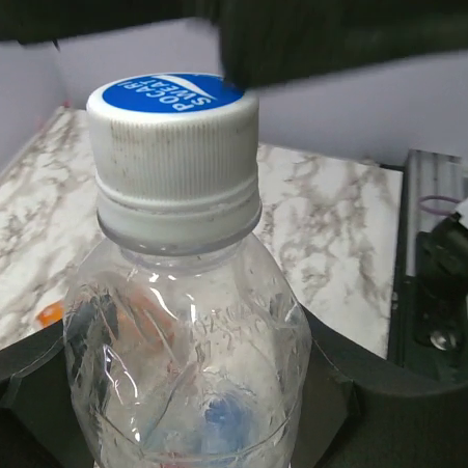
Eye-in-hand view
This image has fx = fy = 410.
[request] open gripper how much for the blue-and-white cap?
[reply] 0.03 meters
